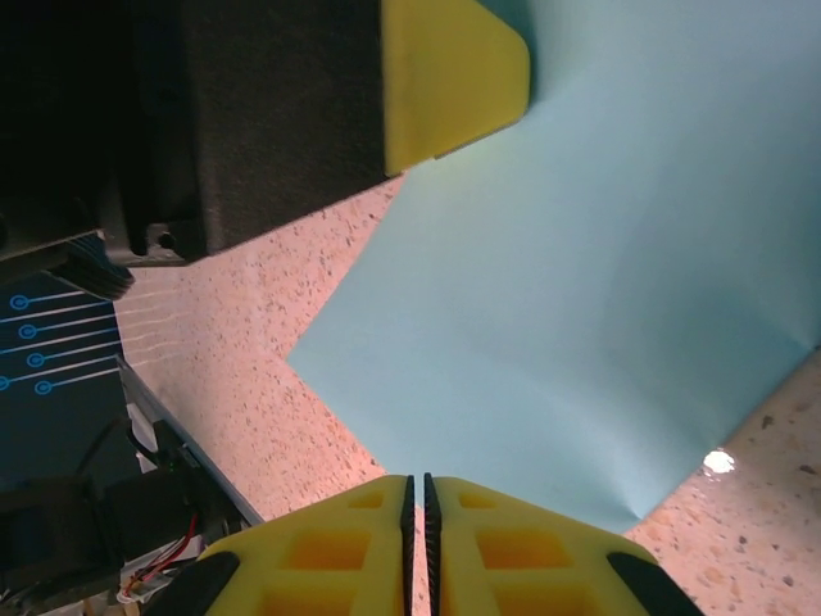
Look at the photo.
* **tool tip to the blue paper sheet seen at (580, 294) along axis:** 3 cm
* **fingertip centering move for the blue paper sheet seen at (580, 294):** 3 cm right / 3 cm up
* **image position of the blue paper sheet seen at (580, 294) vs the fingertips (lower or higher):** higher
